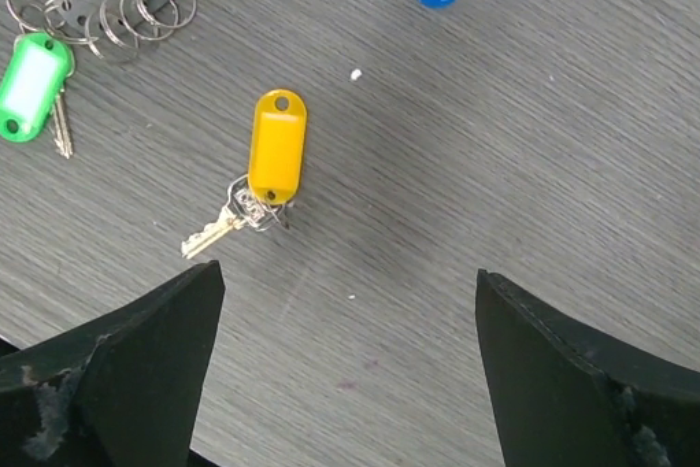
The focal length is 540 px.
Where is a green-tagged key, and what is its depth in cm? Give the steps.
Location: (41, 62)
Endpoints: (11, 139), (51, 37)
Span in pixels = √((51 - 11)² + (139 - 37)²) = 110 px
Physical span ≈ 4.7 cm
Distance from the camera = focal length × physical span / span in pixels = 540 × 4.7 / 110 = 23.1 cm
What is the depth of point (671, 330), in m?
0.240
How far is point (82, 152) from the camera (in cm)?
23.4
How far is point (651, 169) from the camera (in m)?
0.228
